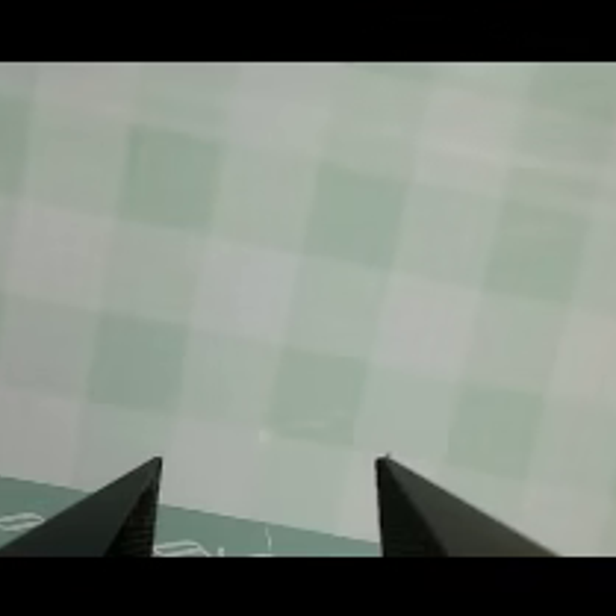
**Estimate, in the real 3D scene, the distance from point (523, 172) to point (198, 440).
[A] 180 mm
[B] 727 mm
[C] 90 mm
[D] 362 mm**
A

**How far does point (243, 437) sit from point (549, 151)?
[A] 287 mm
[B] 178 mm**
B

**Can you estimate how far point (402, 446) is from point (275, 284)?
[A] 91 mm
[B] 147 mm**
A

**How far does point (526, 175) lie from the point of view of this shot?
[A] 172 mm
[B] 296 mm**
B

